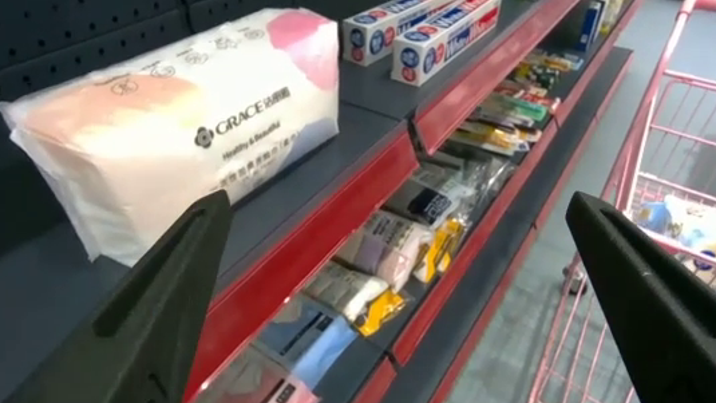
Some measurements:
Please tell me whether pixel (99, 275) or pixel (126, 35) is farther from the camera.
Pixel (126, 35)
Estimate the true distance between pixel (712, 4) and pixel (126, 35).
About 99.8 centimeters
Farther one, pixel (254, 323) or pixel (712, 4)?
Pixel (712, 4)
